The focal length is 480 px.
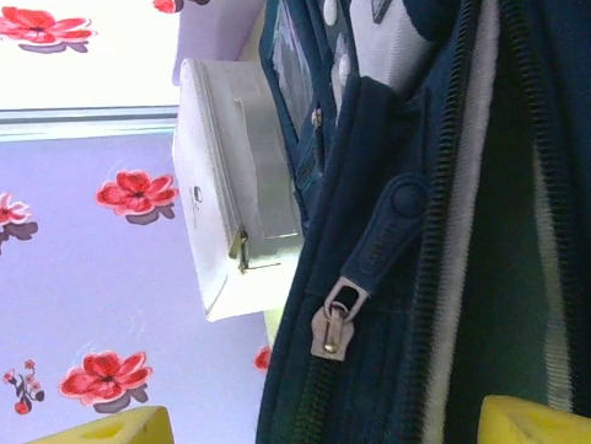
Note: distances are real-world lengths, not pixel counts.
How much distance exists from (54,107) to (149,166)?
15.3 centimetres

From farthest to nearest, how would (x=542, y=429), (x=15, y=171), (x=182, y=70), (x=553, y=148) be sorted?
(x=15, y=171)
(x=182, y=70)
(x=553, y=148)
(x=542, y=429)

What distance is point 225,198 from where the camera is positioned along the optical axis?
439mm

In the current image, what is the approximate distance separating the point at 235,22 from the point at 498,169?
53.4 centimetres

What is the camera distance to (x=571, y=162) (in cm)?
10.3

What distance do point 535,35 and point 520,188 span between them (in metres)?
0.03

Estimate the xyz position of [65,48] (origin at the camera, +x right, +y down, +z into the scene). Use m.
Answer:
(-0.271, -0.205, 0.579)

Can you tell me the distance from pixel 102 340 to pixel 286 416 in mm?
658

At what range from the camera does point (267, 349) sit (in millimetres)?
766

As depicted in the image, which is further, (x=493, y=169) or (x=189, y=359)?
(x=189, y=359)

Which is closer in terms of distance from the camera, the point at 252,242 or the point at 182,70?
the point at 252,242

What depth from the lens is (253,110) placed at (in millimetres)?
479

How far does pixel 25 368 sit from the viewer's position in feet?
2.15

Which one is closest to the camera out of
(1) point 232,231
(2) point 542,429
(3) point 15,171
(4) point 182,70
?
(2) point 542,429

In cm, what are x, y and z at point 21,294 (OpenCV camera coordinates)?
(-38.0, 10.1, 67.3)

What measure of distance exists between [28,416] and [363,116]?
70.0 centimetres

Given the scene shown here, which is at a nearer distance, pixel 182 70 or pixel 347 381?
pixel 347 381

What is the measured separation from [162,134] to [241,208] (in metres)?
0.41

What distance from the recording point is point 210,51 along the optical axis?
24.87 inches

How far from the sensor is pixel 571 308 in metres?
0.10

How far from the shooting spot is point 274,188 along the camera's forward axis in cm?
45.1

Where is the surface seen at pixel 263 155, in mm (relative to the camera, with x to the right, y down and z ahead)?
(-30, -63, 458)

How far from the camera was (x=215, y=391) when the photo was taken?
72.8 cm
